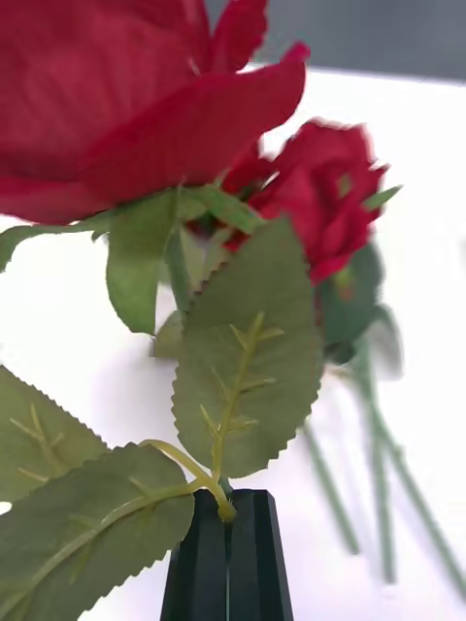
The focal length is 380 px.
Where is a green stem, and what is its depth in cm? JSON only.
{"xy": [363, 372], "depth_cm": 28.0}
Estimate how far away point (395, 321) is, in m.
0.308
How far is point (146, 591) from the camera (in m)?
0.210
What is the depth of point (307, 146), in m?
0.246
